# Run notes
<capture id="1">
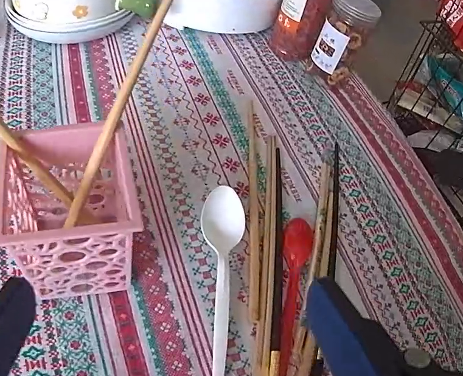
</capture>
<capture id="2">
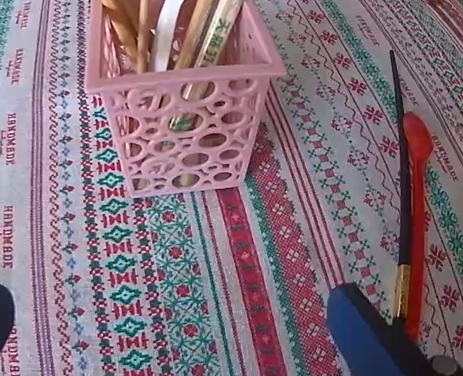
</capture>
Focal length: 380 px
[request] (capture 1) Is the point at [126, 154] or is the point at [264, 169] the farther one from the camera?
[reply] point at [264, 169]
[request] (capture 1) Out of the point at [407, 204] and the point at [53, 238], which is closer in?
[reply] point at [53, 238]
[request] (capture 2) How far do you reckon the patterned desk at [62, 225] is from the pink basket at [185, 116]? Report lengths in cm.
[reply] 10.3
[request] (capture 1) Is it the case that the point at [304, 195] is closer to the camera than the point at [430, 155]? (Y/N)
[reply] Y.
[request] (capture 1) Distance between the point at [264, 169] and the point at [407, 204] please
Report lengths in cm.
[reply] 16.5
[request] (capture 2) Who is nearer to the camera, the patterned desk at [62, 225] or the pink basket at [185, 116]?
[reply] pink basket
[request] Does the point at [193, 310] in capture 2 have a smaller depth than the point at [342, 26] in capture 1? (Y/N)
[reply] Y.
